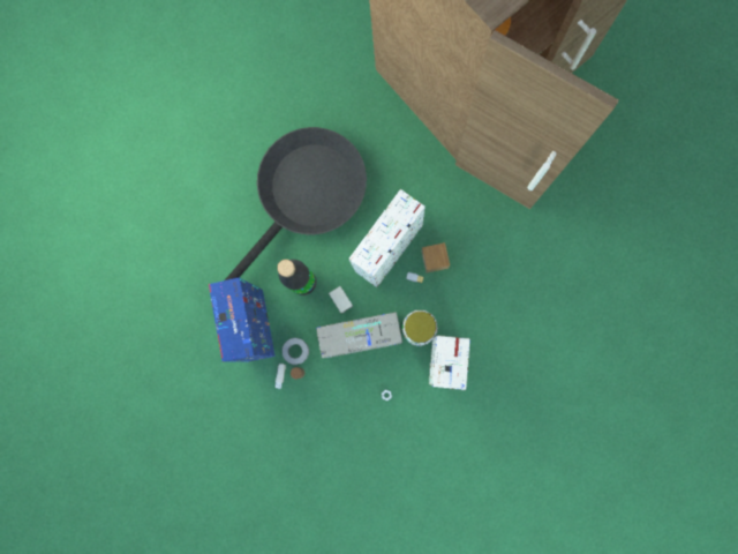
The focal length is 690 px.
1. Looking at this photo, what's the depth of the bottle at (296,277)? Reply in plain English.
I'd say 1.34 m.
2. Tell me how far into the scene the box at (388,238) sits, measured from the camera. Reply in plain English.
The depth is 1.32 m.
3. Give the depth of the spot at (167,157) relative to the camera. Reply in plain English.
It's roughly 1.57 m from the lens.
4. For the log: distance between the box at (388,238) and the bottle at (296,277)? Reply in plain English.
0.19 m or so.
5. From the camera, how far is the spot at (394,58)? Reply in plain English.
Roughly 1.38 m from the viewpoint.
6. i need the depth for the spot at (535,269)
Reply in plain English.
The spot at (535,269) sits about 1.49 m away.
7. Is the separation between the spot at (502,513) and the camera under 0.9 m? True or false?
False
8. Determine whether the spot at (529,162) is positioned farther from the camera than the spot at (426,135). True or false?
False
